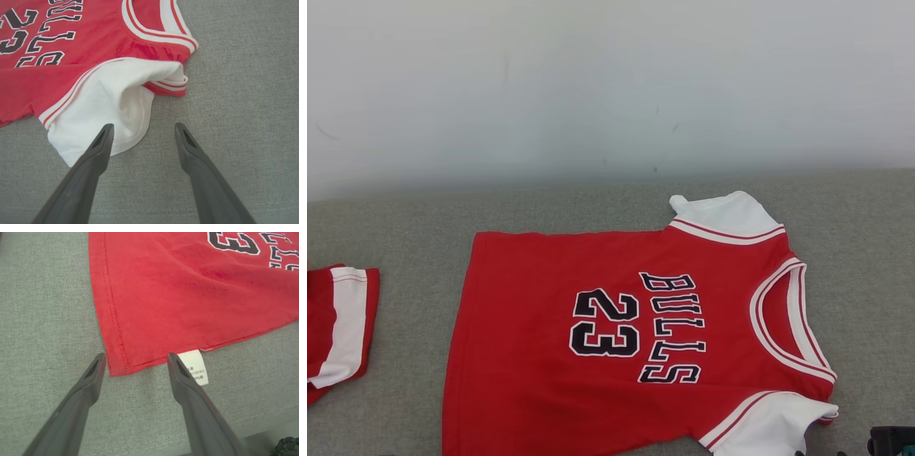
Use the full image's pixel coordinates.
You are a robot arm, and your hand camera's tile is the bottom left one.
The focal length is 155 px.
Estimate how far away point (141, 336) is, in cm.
13.6
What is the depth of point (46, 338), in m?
0.127
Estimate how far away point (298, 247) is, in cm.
21.1
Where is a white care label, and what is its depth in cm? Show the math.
Pixel: (195, 366)
Endpoints: (187, 351), (208, 383)
Apparent span = sqrt((208 - 187)**2 + (383 - 351)**2) = 38 px
True span ~ 3.0 cm
Depth = focal length * true span / apparent span = 155 * 3.0 / 38 = 12.2 cm
